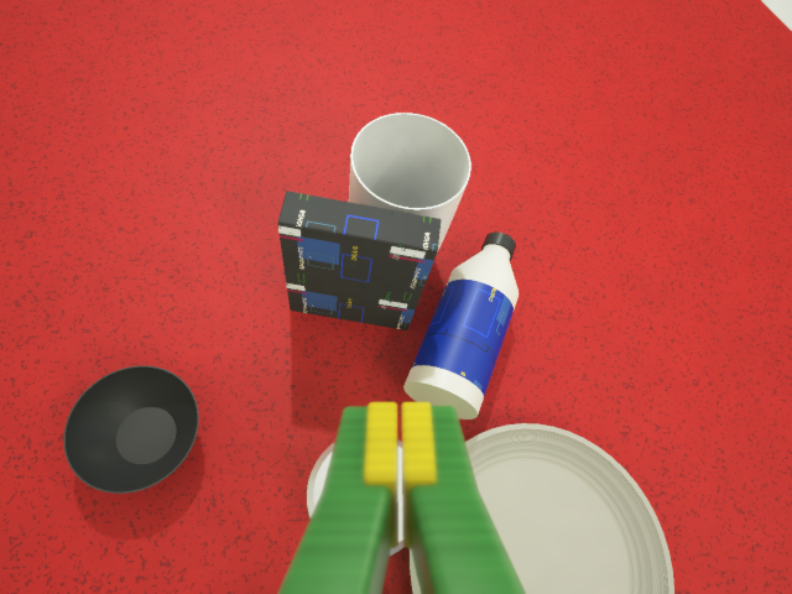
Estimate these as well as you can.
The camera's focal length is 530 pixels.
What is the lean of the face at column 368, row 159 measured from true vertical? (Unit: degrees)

1

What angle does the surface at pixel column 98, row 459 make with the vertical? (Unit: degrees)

39

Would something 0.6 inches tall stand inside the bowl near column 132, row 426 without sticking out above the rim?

Yep.

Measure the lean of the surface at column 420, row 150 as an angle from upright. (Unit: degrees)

1

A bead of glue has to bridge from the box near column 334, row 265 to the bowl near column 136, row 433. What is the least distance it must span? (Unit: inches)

4.2

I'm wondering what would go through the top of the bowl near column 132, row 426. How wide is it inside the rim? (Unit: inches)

3.6

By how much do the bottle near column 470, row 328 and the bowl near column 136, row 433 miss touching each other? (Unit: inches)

6.2

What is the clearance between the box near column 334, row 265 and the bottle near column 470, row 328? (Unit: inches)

0.6

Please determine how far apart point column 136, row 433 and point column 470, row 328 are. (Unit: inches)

10.9

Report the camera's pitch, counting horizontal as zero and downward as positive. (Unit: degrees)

64

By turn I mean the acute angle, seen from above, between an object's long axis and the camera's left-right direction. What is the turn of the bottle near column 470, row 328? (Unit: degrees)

67

